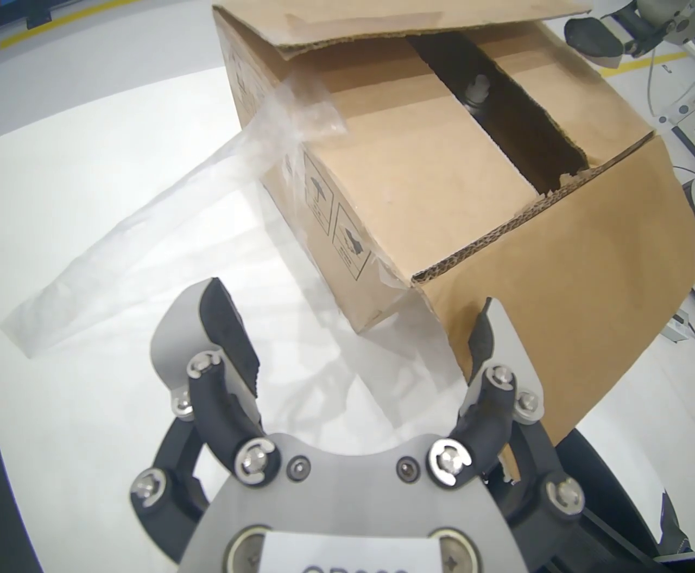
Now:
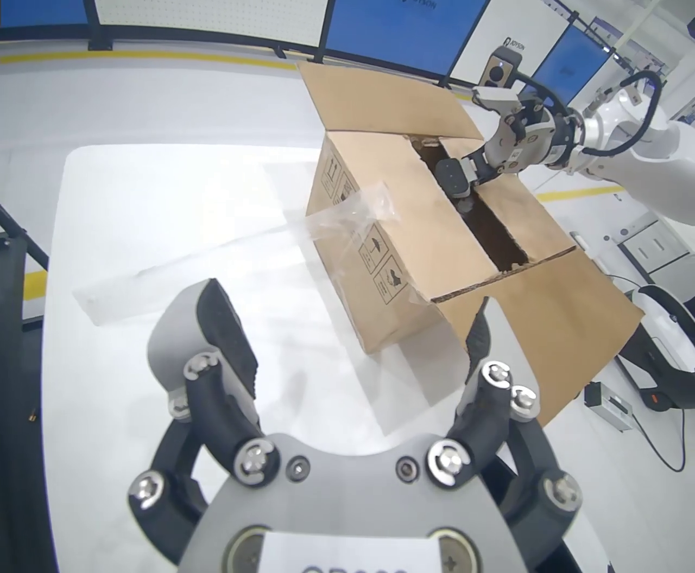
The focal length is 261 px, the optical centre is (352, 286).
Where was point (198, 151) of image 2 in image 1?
[107, 101]
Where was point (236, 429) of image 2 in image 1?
on the gripper
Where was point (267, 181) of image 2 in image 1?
[200, 119]
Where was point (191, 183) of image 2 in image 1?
[103, 148]
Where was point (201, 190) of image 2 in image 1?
[116, 154]
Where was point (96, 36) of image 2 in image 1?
[31, 10]
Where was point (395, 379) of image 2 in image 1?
[400, 357]
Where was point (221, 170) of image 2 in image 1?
[138, 120]
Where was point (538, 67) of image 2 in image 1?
out of view
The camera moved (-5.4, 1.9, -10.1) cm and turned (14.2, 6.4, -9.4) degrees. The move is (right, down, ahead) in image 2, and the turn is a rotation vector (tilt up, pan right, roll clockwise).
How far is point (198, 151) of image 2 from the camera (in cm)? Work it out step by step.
Match in image 1: (107, 101)
Lens distortion: too large to triangulate
Depth ≈ 42.9 cm
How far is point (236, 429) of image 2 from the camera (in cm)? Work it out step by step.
Match in image 1: it moves with the camera, so can't triangulate
Depth ≈ 6.5 cm
